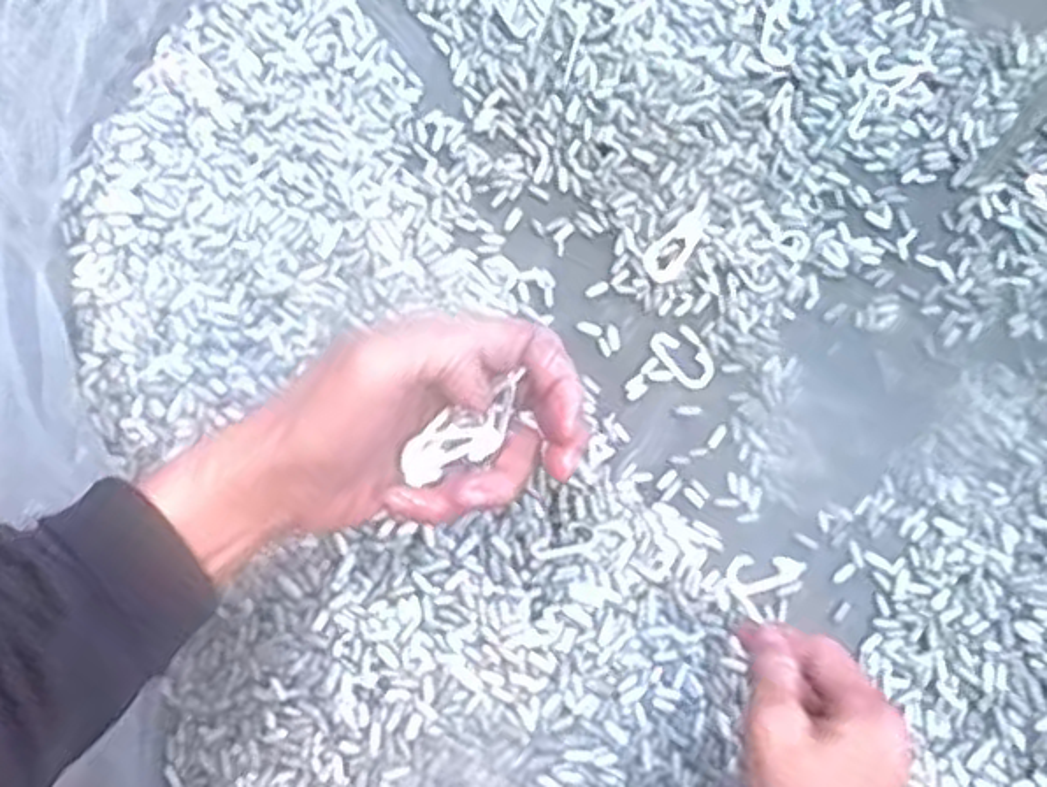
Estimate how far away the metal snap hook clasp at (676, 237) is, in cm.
57.9
